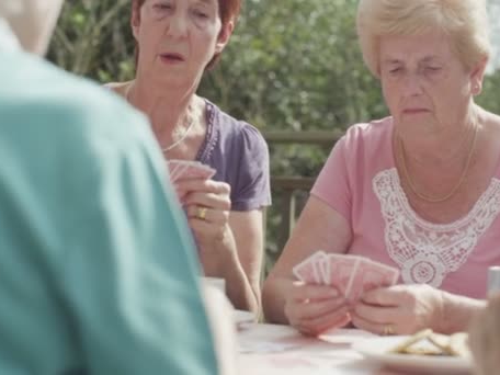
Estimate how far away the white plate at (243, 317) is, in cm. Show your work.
Endpoints: (234, 318), (256, 318)
Actual size ~ 4.9 cm
Apparent size = 256 - 234 = 22 px
Focal length ~ 1160 px
Depth = focal length * actual size / apparent size = 1160 * 4.9 / 22 = 258.4 cm
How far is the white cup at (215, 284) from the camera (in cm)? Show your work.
Endpoints: (202, 278), (225, 289)
Actual size ~ 4.8 cm
Apparent size = sqrt((225 - 202)**2 + (289 - 278)**2) = 25 px
Depth = focal length * actual size / apparent size = 1160 * 4.8 / 25 = 222.7 cm
